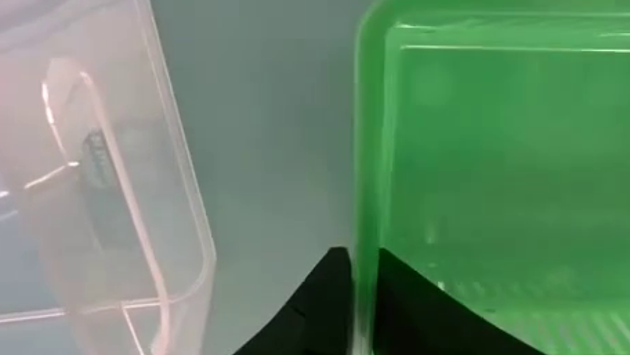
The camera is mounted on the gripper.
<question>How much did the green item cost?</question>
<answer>Can't tell from the photo.</answer>
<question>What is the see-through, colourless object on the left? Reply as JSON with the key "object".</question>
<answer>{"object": "clear plastic container"}</answer>
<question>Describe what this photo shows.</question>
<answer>A close view from above shows a green plastic basket on the right and a clear plastic container on the left, both on a plain grey surface. Black gripper fingers reach in from the bottom and meet at the green basket's rim.</answer>
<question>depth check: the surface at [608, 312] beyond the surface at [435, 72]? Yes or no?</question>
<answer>Yes.</answer>
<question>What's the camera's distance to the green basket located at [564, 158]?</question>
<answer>The camera is 0.130 metres from the green basket located at [564, 158].</answer>
